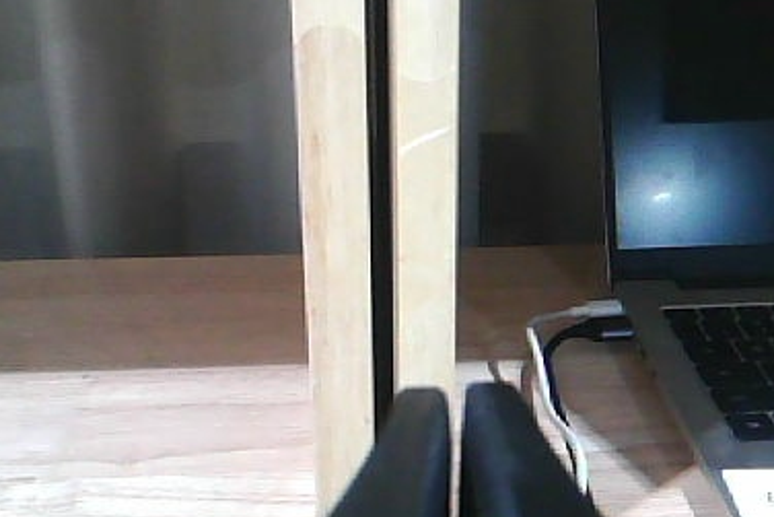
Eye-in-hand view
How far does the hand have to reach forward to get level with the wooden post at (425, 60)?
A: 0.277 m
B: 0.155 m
B
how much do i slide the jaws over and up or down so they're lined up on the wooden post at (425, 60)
left 0.004 m and up 0.009 m
